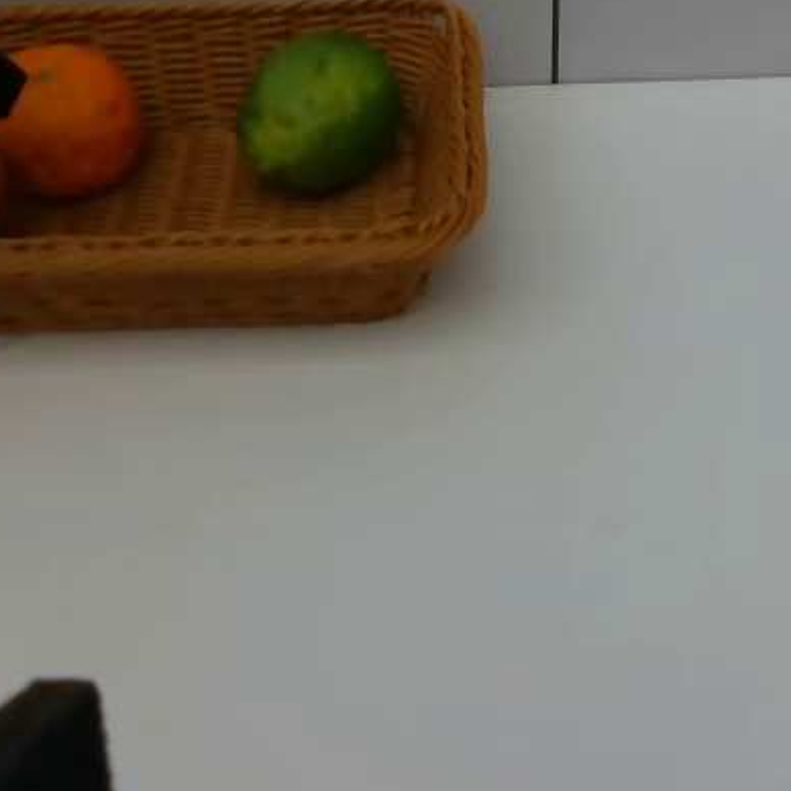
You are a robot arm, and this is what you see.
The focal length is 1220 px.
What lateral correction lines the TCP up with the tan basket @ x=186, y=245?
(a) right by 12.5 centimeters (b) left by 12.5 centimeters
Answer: b
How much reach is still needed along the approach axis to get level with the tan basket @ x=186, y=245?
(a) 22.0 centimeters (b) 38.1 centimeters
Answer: b
